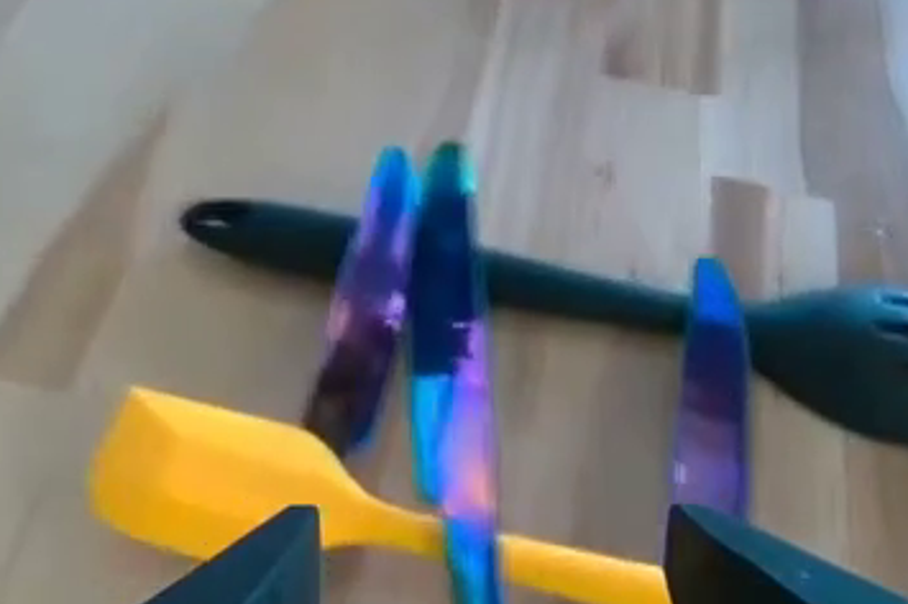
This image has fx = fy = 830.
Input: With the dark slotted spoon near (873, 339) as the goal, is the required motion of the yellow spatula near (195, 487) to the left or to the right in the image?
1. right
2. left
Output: 1.
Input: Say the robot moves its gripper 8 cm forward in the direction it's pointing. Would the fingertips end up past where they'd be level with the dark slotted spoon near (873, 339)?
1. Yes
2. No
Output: 2.
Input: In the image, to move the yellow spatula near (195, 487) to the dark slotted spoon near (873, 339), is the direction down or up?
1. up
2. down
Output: 1.
